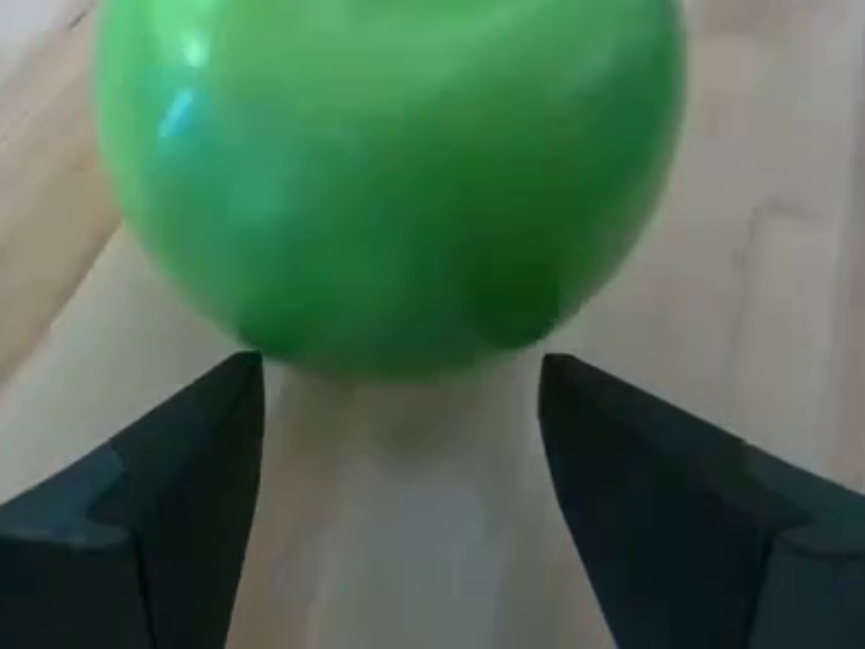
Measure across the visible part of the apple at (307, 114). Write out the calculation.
Actual span: about 7.4 cm
Opposite edges: (100, 114), (678, 114)
Span in pixels = 678 - 100 = 578 px
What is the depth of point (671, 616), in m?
0.07
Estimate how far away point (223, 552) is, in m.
0.08
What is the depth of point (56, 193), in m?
0.14
